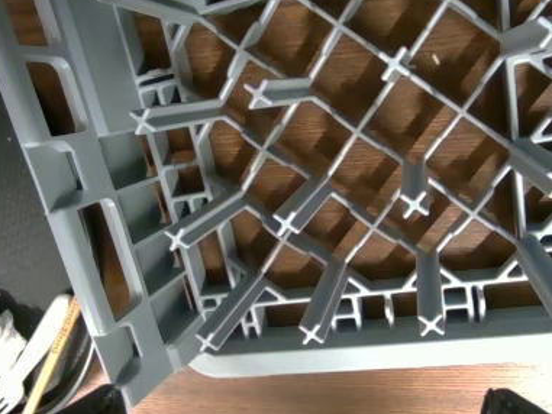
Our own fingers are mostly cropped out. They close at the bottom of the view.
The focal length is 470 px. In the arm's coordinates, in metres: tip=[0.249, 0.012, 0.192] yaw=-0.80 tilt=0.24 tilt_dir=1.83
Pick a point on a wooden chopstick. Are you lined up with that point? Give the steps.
Wooden chopstick: at (48, 364)
Spot straight below the gripper: (378, 197)
Gap right in the picture ≈ -0.243 m
Gap up in the picture ≈ -0.139 m
Picture right, in the arm's axes = (cos(yaw), sin(yaw)) = (cos(-0.80), sin(-0.80)) = (0.697, -0.717)
Picture up, in the arm's axes = (-sin(yaw), cos(yaw)) = (0.717, 0.697)
Move = gap right × picture right + gap up × picture up = -0.243 × (0.697, -0.717) + (-0.139) × (0.717, 0.697) = (-0.269, 0.077) m
Goal = tip + move = (0.249, 0.012) + (-0.269, 0.077) = (-0.020, 0.089) m
Length of the move = √((-0.269)² + 0.077²) = 0.280 m
Lined up (within 0.02 m)? 0.280 ≥ 0.02, so no
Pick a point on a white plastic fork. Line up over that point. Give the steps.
White plastic fork: at (2, 397)
Spot straight below the gripper: (378, 197)
Gap right in the picture ≈ -0.317 m
Gap up in the picture ≈ -0.196 m
Picture right, in the arm's axes = (cos(yaw), sin(yaw)) = (cos(-0.80), sin(-0.80)) = (0.697, -0.717)
Picture up, in the arm's axes = (-sin(yaw), cos(yaw)) = (0.717, 0.697)
Move = gap right × picture right + gap up × picture up = -0.317 × (0.697, -0.717) + (-0.196) × (0.717, 0.697) = (-0.361, 0.091) m
Goal = tip + move = (0.249, 0.012) + (-0.361, 0.091) = (-0.112, 0.103) m
Length of the move = √((-0.361)² + 0.091²) = 0.372 m
Lined up already (within 0.02 m)? 0.372 ≥ 0.02, so no
